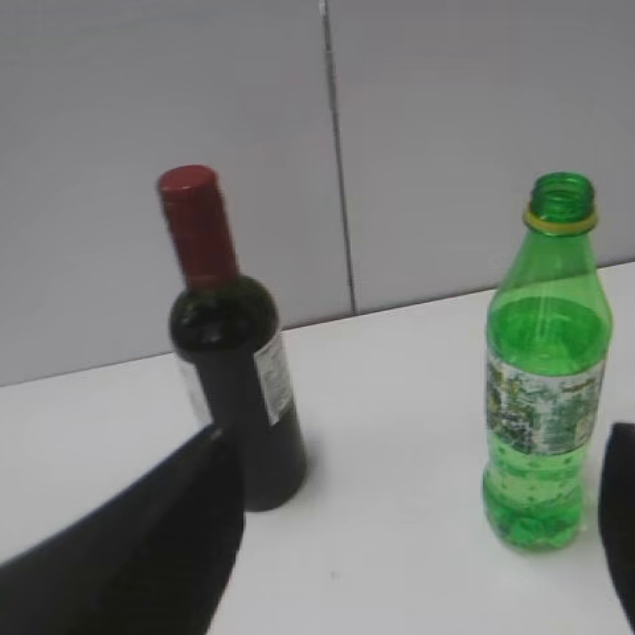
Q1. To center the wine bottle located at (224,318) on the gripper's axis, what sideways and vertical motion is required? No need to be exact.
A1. left by 0.09m and down by 0.05m

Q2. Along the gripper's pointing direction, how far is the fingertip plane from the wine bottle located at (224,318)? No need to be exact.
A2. approximately 0.20m

